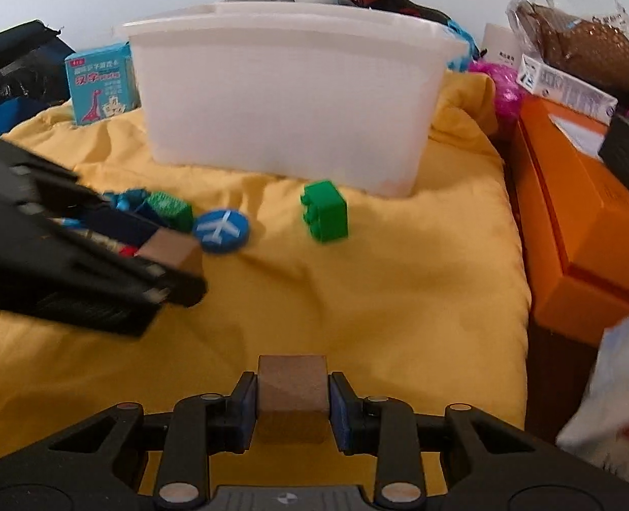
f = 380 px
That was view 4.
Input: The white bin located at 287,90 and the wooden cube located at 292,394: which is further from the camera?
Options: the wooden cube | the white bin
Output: the white bin
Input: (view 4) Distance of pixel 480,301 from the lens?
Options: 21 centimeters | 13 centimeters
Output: 21 centimeters
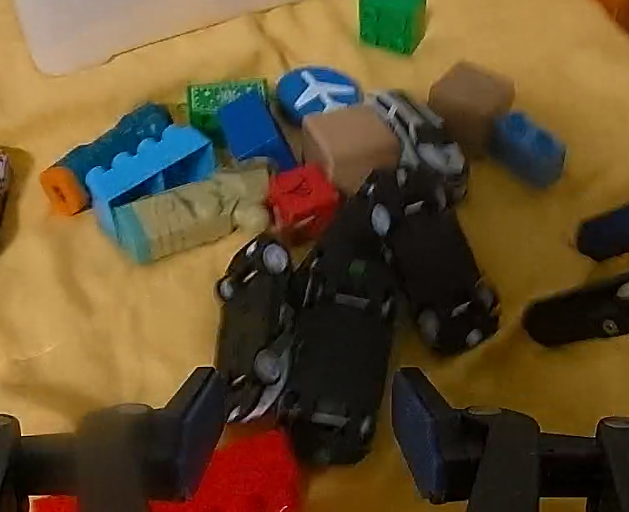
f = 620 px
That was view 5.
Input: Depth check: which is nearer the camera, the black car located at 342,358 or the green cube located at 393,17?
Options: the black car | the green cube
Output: the black car
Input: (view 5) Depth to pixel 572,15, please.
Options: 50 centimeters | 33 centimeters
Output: 33 centimeters
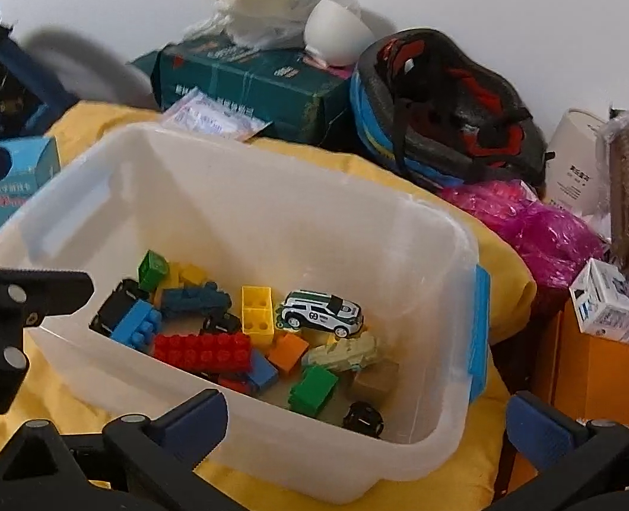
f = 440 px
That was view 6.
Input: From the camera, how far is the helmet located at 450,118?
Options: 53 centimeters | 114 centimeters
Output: 53 centimeters
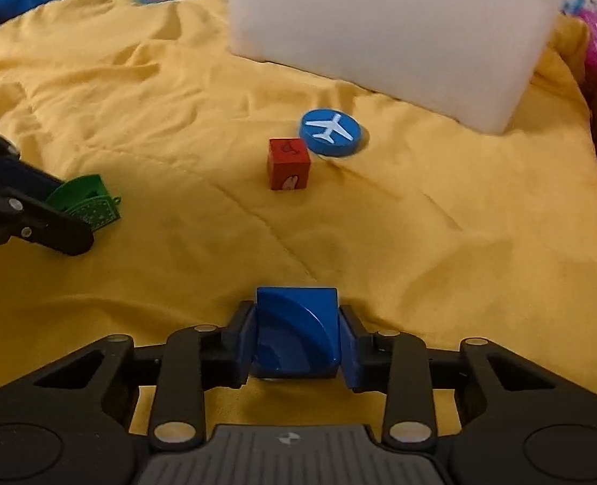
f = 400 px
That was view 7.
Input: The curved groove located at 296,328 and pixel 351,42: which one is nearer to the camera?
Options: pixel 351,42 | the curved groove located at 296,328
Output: the curved groove located at 296,328
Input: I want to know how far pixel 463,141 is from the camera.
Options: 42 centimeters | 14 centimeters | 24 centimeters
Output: 24 centimeters
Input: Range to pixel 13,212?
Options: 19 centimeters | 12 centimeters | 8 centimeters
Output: 12 centimeters
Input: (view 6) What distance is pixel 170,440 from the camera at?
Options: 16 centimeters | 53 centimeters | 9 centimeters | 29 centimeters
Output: 9 centimeters
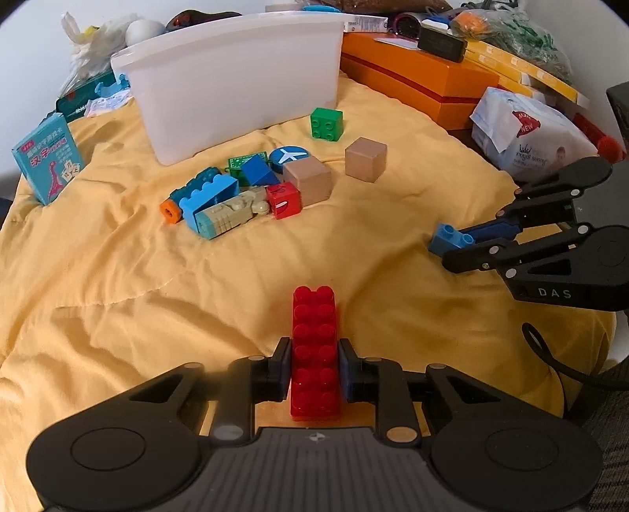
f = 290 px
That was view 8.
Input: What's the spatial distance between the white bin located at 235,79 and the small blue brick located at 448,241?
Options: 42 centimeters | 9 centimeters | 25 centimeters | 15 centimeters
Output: 25 centimeters
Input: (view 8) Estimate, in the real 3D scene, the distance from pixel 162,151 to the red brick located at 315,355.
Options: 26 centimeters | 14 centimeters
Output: 26 centimeters
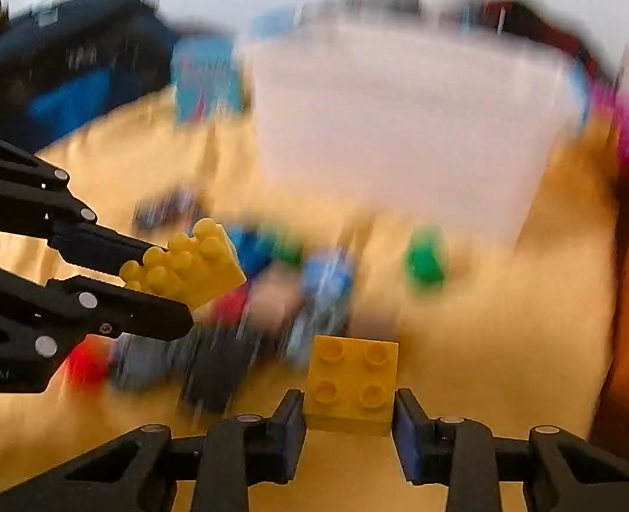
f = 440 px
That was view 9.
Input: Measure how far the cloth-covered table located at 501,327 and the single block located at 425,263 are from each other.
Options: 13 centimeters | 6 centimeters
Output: 6 centimeters
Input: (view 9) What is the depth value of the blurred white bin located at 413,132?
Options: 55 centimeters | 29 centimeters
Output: 29 centimeters
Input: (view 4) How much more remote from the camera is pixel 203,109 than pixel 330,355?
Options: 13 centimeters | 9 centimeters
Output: 9 centimeters
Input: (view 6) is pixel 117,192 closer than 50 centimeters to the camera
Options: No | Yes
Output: Yes
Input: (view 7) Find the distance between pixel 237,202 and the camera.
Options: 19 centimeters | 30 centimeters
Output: 19 centimeters
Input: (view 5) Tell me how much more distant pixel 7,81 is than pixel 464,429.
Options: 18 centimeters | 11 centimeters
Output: 18 centimeters
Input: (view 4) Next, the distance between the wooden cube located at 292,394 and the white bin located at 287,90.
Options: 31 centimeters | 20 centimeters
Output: 20 centimeters
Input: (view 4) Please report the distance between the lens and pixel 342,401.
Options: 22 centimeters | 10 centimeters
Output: 10 centimeters
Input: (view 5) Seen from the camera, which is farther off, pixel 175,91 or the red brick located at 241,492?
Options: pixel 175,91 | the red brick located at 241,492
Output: pixel 175,91
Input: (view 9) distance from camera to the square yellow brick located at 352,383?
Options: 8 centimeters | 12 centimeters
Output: 12 centimeters
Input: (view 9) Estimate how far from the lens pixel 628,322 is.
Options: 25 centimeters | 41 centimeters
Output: 25 centimeters
